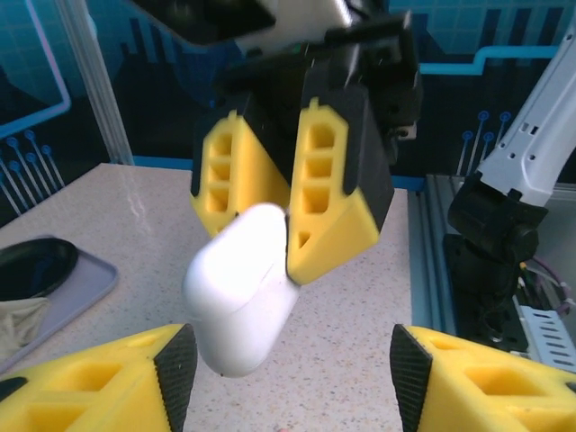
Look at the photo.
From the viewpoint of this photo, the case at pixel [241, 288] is 96 millimeters away.
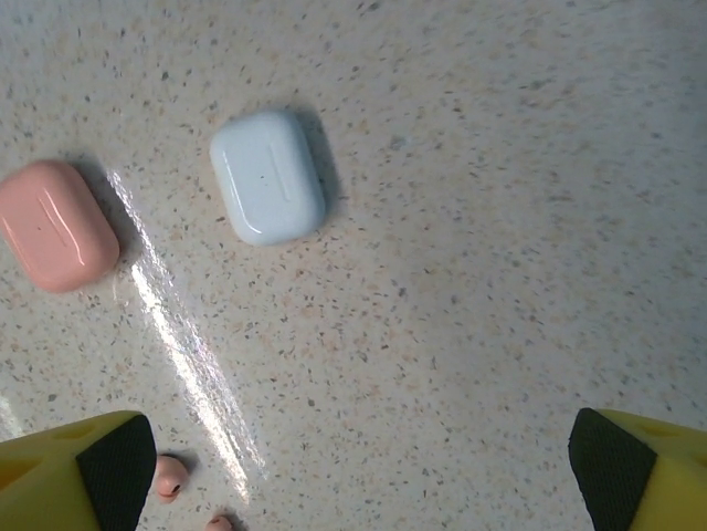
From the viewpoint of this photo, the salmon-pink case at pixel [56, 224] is 195 millimeters away.
